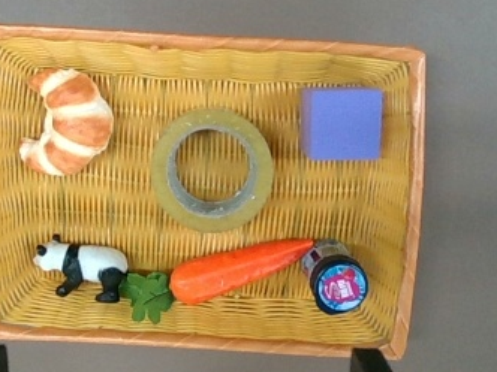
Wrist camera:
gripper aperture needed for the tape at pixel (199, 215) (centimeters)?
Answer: Approximately 10.9 centimeters.
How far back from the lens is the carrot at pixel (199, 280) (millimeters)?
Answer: Approximately 553 millimeters.
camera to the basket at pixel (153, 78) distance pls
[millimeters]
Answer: Approximately 558 millimeters.
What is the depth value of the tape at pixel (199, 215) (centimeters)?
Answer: Approximately 52.7 centimeters.
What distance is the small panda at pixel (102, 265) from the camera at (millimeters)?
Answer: Approximately 554 millimeters.
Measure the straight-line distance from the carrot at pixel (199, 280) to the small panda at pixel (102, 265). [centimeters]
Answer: Approximately 9.4 centimeters.
